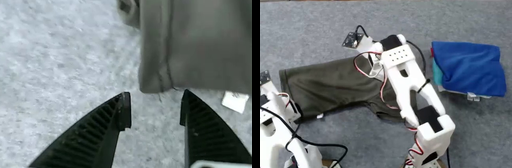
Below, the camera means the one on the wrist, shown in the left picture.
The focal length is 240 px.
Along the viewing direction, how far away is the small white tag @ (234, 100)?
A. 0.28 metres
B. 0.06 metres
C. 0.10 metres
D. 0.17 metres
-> D
